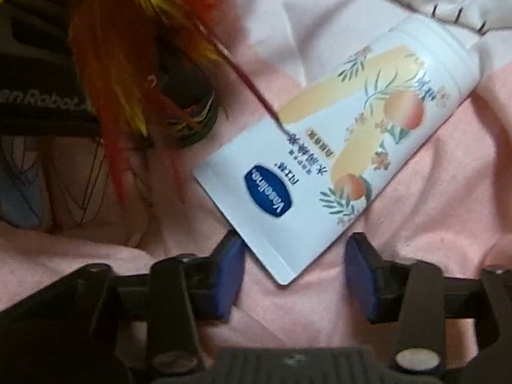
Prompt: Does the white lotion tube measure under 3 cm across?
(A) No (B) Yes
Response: A

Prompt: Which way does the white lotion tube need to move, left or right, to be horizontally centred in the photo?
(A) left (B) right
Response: A

